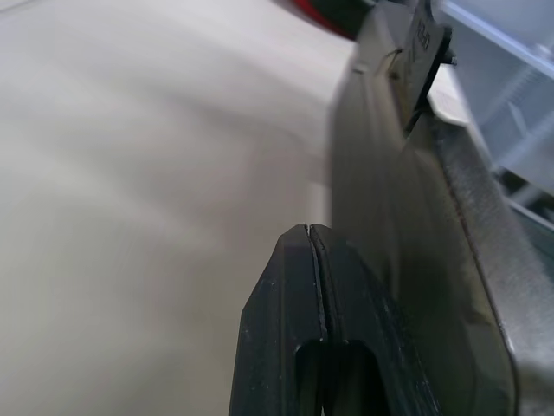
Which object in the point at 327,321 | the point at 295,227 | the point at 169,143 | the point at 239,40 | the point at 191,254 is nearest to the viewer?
the point at 327,321

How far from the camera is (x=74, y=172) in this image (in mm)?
138

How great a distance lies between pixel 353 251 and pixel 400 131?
5.6cm

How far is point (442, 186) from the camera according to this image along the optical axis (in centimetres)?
8.5

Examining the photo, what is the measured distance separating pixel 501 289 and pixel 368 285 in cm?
2.6

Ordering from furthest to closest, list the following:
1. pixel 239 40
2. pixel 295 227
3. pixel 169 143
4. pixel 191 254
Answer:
pixel 239 40 > pixel 169 143 > pixel 191 254 > pixel 295 227

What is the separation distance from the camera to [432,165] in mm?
91

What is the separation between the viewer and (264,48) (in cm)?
28.0

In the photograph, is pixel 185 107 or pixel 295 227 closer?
pixel 295 227

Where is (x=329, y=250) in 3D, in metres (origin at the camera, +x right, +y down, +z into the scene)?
(0.011, 0.008, 0.075)

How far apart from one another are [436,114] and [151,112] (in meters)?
0.139

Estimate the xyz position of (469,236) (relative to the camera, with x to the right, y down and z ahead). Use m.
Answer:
(0.042, 0.005, 0.073)

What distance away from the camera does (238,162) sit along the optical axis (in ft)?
0.588

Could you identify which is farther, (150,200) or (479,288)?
(150,200)

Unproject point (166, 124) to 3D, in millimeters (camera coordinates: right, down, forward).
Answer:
(-57, -46, 176)

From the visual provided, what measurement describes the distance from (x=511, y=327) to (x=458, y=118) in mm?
67

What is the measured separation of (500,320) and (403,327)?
18 mm

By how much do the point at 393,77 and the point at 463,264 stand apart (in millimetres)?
85

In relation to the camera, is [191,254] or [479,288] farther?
[191,254]

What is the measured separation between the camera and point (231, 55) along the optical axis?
251mm

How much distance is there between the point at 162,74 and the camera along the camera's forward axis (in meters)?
0.202

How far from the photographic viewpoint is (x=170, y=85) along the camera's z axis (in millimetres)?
198

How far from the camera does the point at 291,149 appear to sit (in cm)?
20.5
